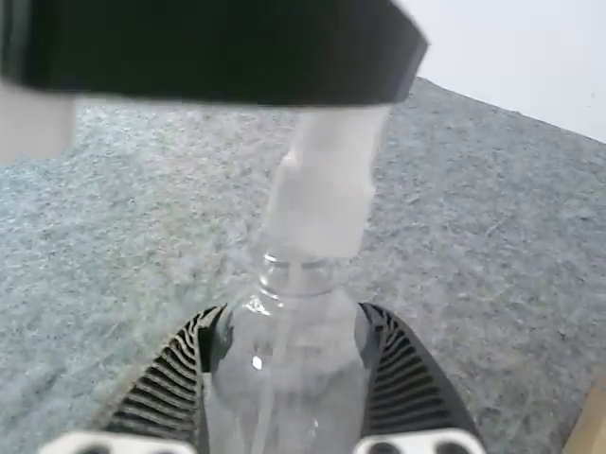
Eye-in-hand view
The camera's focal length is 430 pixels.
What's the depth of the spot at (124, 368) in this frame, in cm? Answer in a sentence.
The z-distance from the camera to the spot at (124, 368) is 22.3 centimetres.

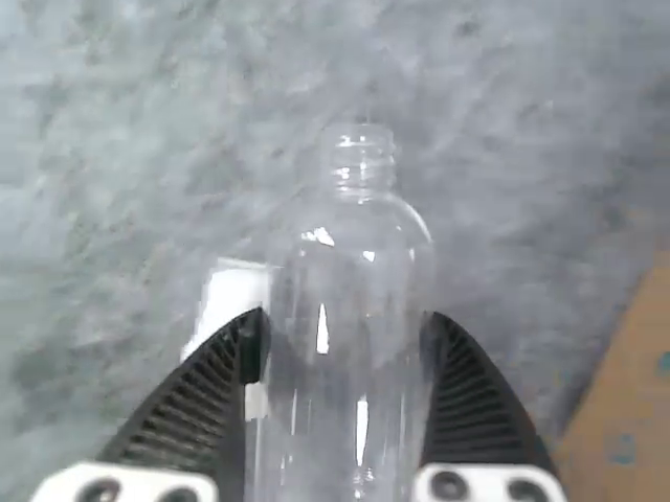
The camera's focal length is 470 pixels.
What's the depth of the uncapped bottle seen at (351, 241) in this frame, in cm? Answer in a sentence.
The z-distance from the camera to the uncapped bottle seen at (351, 241) is 13.1 centimetres.

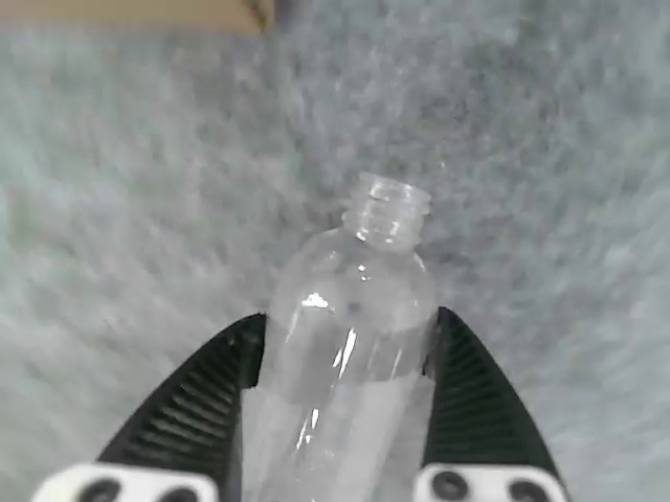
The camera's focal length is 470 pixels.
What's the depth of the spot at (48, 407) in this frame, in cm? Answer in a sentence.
The z-distance from the camera to the spot at (48, 407) is 14.9 centimetres.

